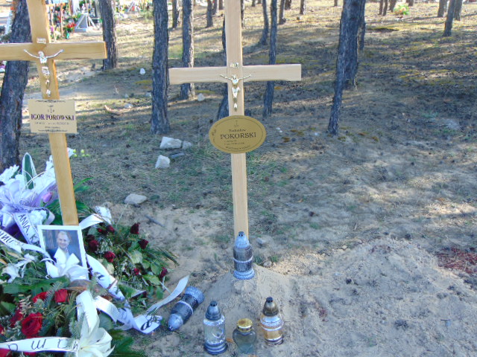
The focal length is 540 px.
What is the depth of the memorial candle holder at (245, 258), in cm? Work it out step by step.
Edges: (243, 231), (244, 279)
True size ≈ 23.7 cm
Size in pixels = sqrt((244 - 243)^2 + (279 - 231)^2) = 48 px
Distance = focal length * true size / size in pixels = 540 * 23.7 / 48 = 266.6 cm
